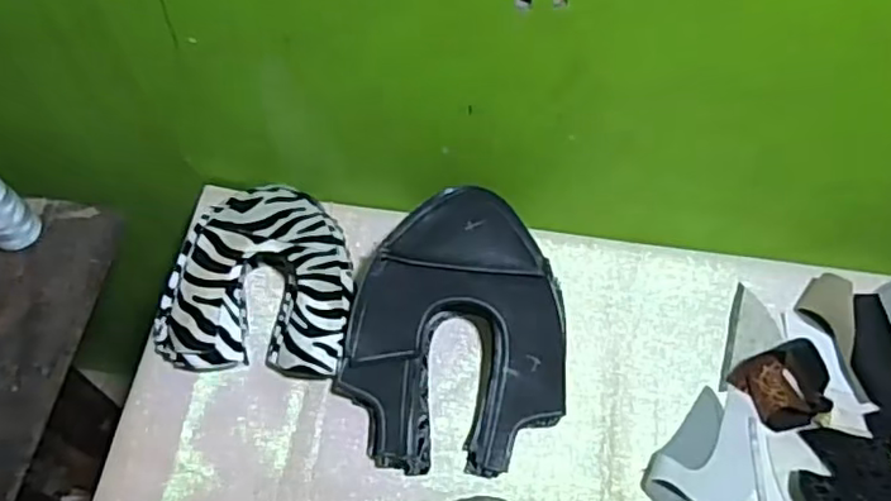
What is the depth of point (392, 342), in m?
0.594
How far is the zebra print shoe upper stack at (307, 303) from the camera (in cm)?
67.8
